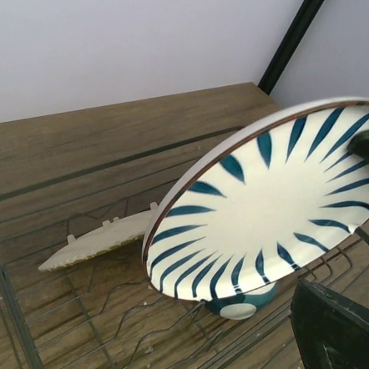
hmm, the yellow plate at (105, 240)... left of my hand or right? Left
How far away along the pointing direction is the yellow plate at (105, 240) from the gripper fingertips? 0.174 m
